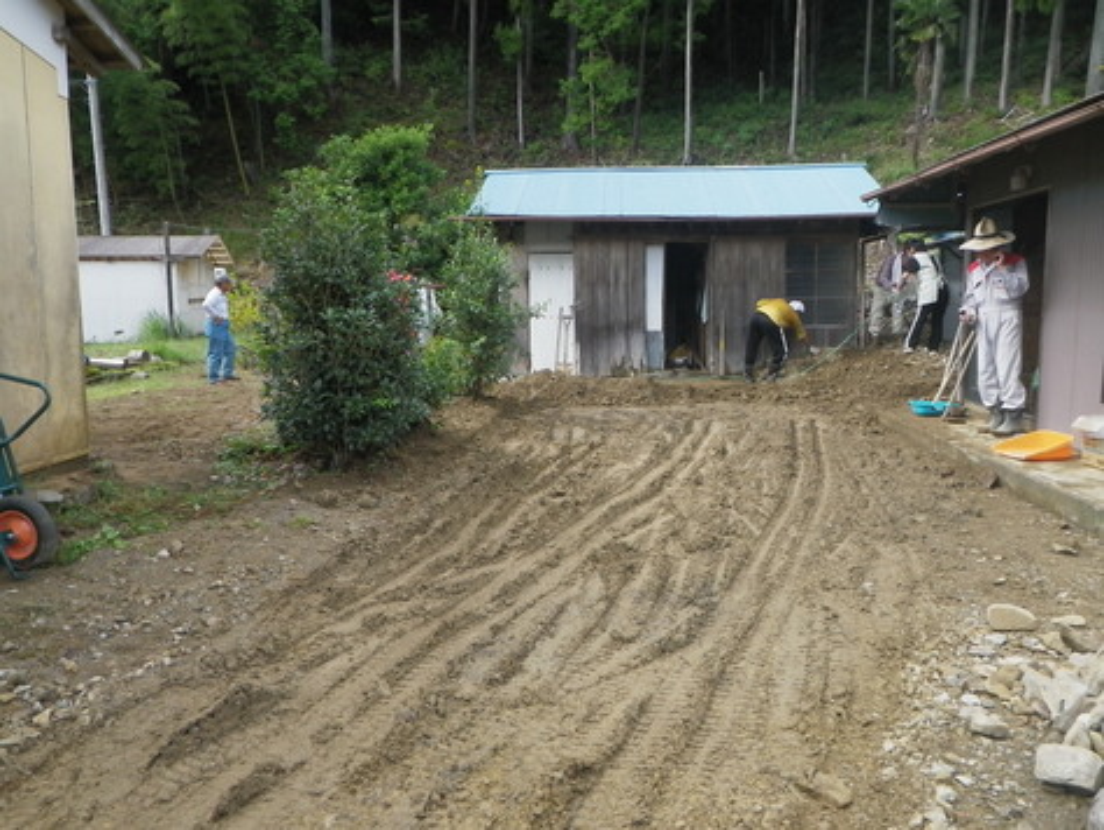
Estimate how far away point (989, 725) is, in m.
3.607
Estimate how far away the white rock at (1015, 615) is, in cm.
464.5
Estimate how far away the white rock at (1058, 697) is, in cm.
372.5
